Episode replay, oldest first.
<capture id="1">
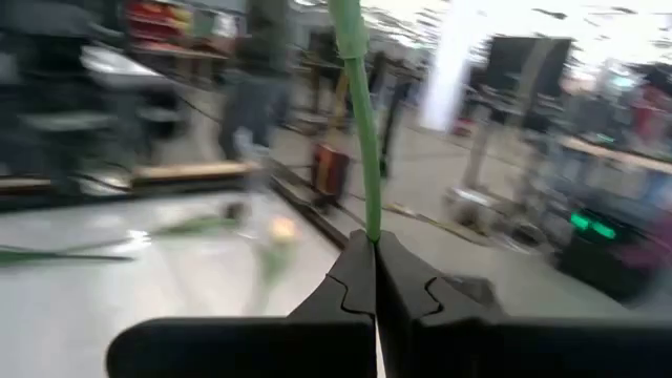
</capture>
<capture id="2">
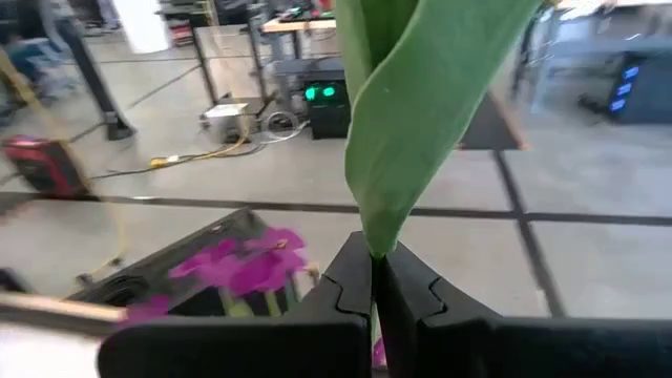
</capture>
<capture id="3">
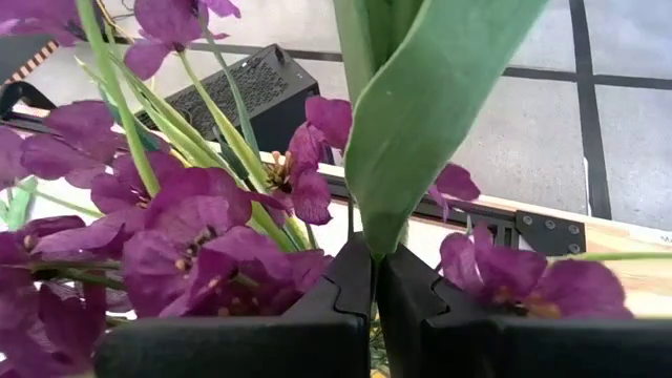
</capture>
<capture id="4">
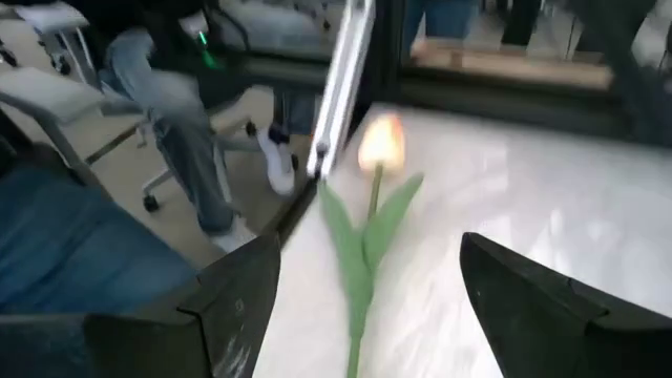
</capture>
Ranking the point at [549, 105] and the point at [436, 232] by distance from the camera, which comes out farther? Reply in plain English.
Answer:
The point at [549, 105], it's more distant.
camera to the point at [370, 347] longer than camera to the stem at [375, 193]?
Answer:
no
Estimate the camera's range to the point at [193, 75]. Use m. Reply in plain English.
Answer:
Roughly 0.37 m from the viewpoint.
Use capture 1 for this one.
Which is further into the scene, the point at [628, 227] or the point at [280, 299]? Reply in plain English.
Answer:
The point at [628, 227] is the more distant one.
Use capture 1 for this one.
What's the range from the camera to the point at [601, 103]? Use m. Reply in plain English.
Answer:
That's 2.39 m.
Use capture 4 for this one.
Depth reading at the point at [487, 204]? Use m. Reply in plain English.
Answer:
I'd estimate 0.22 m.
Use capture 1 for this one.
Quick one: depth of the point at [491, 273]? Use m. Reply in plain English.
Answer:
I'd say 2.18 m.
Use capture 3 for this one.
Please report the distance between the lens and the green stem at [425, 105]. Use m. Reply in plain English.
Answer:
Its depth is about 0.07 m.
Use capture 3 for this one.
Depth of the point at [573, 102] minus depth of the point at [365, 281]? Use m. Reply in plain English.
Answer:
By about 1.42 m.
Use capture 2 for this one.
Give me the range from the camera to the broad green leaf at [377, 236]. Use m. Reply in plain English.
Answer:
0.09 m from the camera.
